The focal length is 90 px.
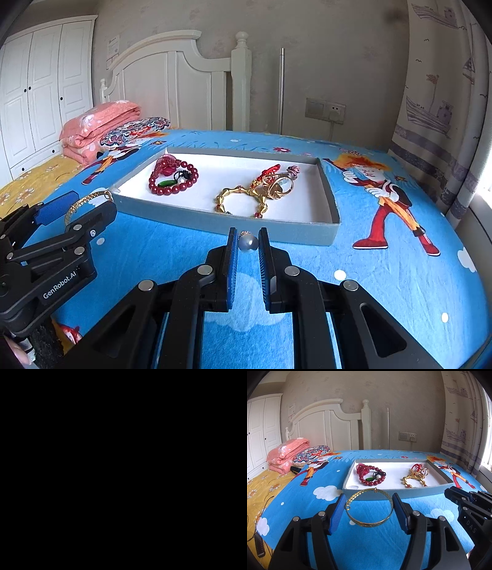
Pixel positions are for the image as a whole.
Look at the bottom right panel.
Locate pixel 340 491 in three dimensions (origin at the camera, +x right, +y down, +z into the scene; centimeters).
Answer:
(-7.4, 5.1, 23.6)

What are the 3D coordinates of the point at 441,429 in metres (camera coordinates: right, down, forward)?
(0.710, -0.418, 0.654)

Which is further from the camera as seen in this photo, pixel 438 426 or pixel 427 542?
pixel 438 426

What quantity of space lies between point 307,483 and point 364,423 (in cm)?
72.8

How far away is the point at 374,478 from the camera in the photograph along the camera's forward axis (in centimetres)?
27.4

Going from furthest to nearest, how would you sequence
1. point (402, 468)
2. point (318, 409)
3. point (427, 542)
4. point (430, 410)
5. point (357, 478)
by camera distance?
point (318, 409) > point (430, 410) > point (402, 468) > point (357, 478) > point (427, 542)

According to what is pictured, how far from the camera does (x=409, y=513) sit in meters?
0.072

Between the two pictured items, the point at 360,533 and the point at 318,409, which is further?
the point at 318,409

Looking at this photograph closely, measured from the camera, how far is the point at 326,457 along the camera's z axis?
0.461 metres

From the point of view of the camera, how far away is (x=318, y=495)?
218mm

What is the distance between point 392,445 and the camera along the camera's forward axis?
0.877m

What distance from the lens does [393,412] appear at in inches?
28.90

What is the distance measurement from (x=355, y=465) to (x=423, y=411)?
843 mm

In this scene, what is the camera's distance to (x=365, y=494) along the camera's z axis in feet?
0.641

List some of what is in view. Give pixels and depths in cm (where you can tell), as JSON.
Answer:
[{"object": "folded pink quilt", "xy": [287, 454]}, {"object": "curtain", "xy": [464, 424]}, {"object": "patterned pillow", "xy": [311, 454], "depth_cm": 64.0}, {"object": "grey tray", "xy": [415, 493], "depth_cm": 19.3}, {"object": "white headboard", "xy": [333, 424], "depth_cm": 88.0}, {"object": "gold bangle", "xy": [369, 509]}]

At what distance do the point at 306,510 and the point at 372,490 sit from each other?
0.164 meters

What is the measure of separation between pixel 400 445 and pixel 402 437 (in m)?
0.089

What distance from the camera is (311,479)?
0.288 m
